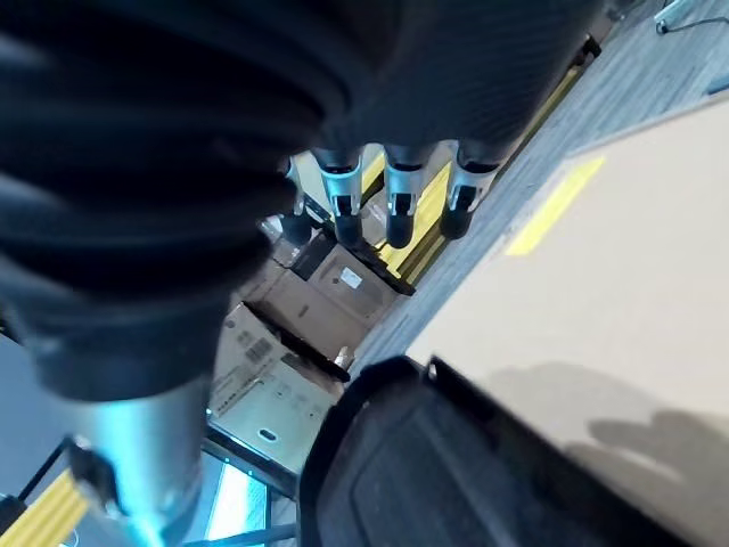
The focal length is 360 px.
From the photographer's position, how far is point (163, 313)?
2.45 inches

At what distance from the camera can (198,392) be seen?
91 millimetres

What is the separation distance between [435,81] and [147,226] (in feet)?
0.233

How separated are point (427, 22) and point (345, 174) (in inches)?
4.14

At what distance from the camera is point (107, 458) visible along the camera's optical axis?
8.5cm

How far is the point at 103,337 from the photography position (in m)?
0.062

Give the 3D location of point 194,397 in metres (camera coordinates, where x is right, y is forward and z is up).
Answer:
(-0.038, 0.090, -0.027)

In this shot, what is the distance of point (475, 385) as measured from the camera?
0.611 feet

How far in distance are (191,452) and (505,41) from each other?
125mm

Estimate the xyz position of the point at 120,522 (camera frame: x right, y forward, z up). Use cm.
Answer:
(-7.0, 10.9, -7.1)

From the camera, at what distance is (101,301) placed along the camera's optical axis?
0.182 ft

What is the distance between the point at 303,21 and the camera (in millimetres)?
51

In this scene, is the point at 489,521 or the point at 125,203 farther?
the point at 489,521

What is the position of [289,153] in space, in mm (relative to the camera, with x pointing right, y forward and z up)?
(-11, 69, 27)

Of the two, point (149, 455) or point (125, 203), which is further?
point (149, 455)

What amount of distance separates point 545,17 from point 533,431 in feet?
0.468

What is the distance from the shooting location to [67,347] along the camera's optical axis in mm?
62

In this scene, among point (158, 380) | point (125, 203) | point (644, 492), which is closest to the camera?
point (125, 203)

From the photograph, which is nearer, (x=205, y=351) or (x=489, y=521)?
(x=205, y=351)

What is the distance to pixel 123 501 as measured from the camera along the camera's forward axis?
3.81 inches

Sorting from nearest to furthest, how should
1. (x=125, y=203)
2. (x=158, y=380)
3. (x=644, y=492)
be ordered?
(x=125, y=203) < (x=158, y=380) < (x=644, y=492)

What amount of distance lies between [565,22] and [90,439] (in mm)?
141

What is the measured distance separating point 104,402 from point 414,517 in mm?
120
